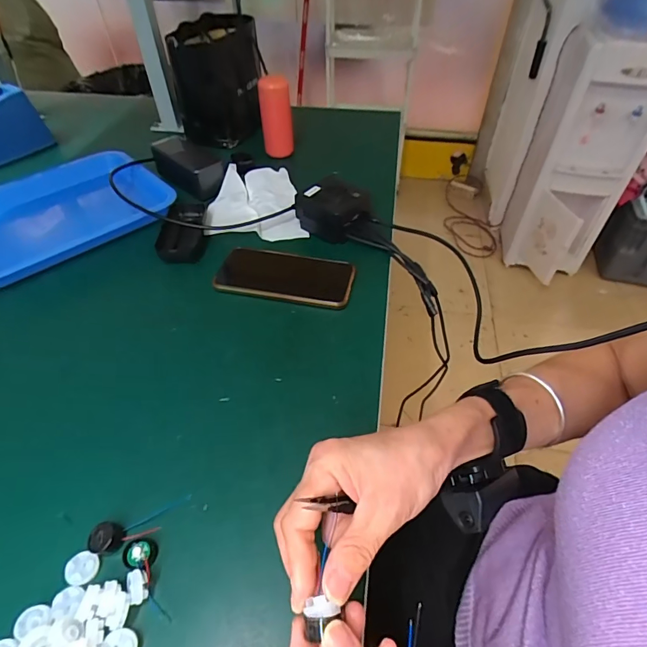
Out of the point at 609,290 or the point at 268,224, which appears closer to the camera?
the point at 268,224

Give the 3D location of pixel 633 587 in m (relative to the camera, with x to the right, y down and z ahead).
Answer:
(0.144, 0.123, 0.188)

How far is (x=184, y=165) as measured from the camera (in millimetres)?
609

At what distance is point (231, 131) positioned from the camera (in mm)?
756

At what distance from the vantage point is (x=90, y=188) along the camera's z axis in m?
0.709

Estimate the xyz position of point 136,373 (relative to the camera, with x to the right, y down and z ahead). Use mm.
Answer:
(-193, 52, 429)

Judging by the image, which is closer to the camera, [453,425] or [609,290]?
[453,425]

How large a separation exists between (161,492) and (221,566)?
0.078 metres

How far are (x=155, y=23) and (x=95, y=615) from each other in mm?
750

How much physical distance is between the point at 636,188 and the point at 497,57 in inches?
36.98

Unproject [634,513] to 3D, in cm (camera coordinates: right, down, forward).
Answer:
(15.5, 9.5, 20.2)

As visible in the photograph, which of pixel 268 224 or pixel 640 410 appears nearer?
pixel 640 410

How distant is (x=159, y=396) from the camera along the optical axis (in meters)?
0.407

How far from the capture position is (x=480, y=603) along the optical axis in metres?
0.360

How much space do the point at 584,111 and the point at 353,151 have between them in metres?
0.973

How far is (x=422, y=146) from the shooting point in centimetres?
234.2

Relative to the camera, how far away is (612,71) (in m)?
1.245

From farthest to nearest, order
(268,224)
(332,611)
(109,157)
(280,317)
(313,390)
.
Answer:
(109,157)
(268,224)
(280,317)
(313,390)
(332,611)

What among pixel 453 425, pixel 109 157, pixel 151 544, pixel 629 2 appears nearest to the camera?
pixel 453 425

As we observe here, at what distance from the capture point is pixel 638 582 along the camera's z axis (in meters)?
0.187

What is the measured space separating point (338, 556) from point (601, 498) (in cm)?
14.7

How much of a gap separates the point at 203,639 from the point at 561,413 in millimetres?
300

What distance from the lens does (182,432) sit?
379mm
